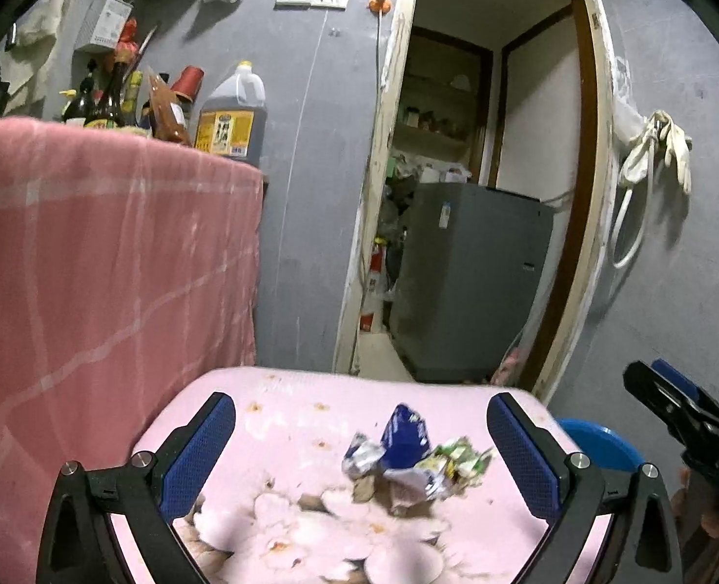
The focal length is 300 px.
Operator: Depth estimate for the pink flowered tabletop at pixel (x=306, y=532), please. (in centimeters) Tell me briefly.
Robot: 14.8 cm.
Operator: Depth of the spot at pixel (x=317, y=486) from the viewer in centimeters? Answer in a sentence.
Robot: The depth is 19.6 cm.
Operator: distance between the pink flowered tabletop at pixel (x=306, y=532) and the grey appliance at pixel (x=469, y=282) in centimeters? Tell me briefly.
Robot: 107.6 cm
